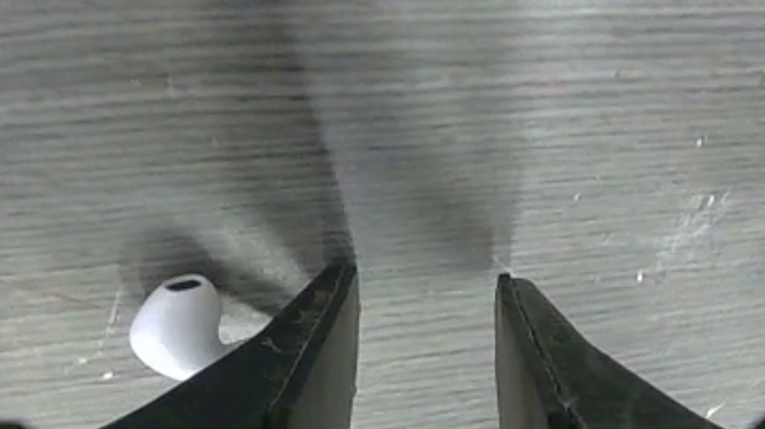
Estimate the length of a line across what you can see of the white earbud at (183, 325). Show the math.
Actual size ≈ 1.6 cm
Endpoints: (136, 355), (220, 302)
Size in pixels = √((220 - 136)² + (355 - 302)²) = 99 px
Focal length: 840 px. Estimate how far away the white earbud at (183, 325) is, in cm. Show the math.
Distance = focal length × actual size / size in pixels = 840 × 1.6 / 99 = 13.6 cm
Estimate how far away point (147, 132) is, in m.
0.118
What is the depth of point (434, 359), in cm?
17.3
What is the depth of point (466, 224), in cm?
14.7
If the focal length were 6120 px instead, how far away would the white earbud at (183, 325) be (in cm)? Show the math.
Distance = focal length × actual size / size in pixels = 6120 × 1.6 / 99 = 98.9 cm
